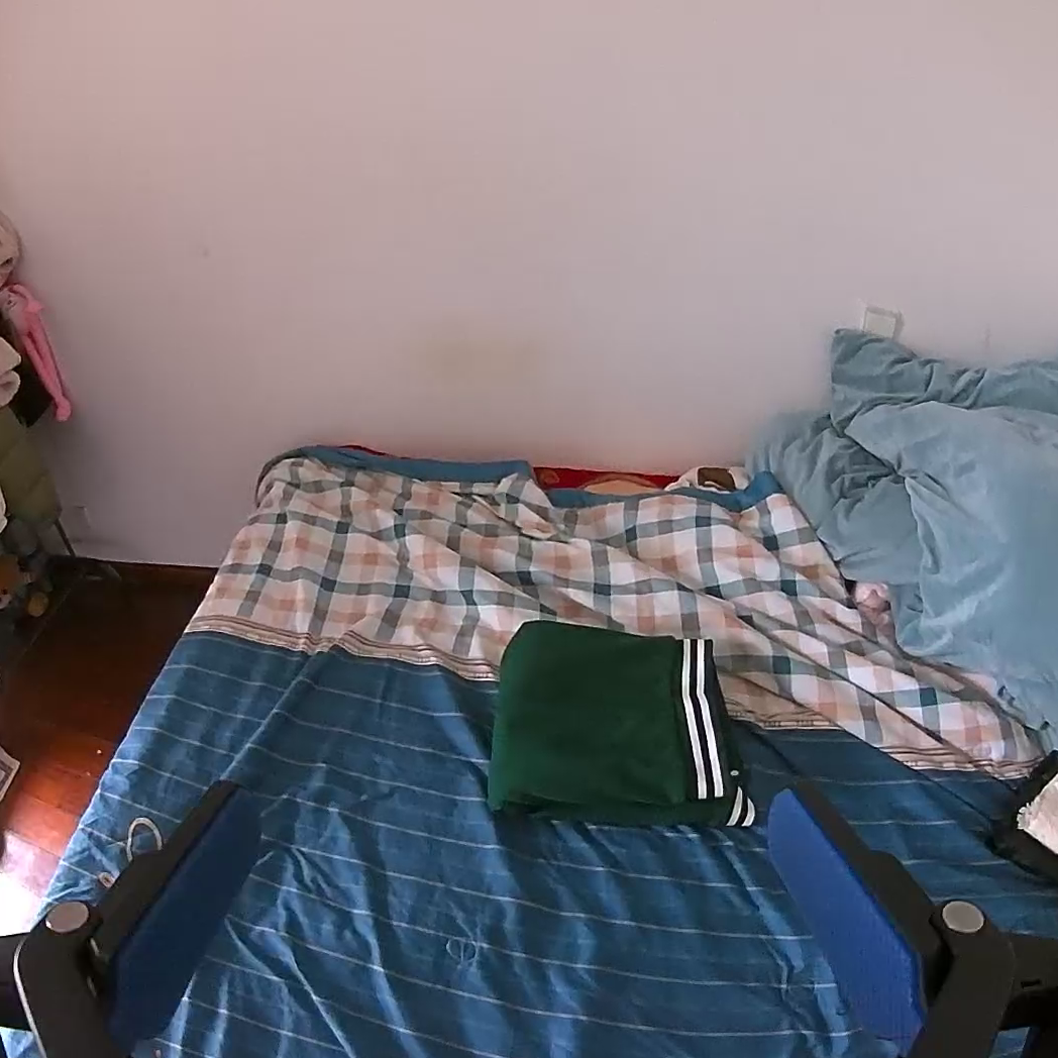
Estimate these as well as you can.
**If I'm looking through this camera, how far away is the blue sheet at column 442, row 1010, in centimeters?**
About 49.9 cm

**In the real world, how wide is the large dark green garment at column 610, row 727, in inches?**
About 11.3 in

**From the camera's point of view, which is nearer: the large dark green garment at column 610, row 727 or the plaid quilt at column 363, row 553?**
The large dark green garment

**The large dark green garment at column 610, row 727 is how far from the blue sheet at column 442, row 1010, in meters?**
About 0.377 m

